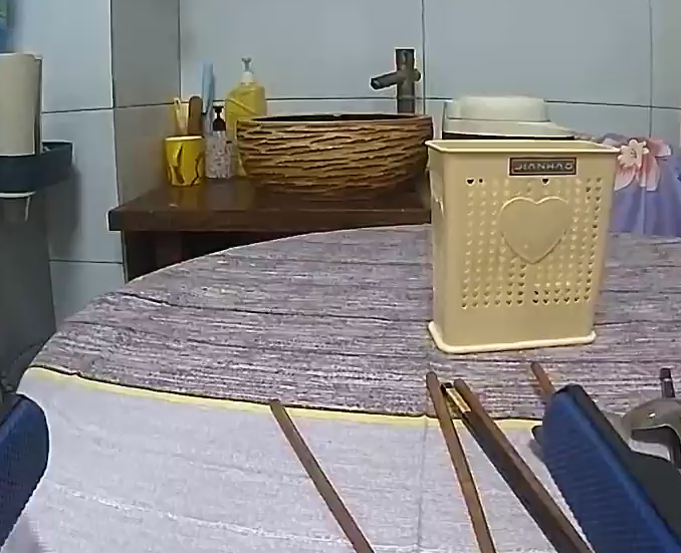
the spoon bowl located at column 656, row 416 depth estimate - 0.33 meters
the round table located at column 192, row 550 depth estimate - 0.26 meters
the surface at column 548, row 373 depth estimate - 0.43 meters
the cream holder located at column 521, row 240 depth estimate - 0.44 meters
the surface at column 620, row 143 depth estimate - 1.03 meters
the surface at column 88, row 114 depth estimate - 1.07 meters
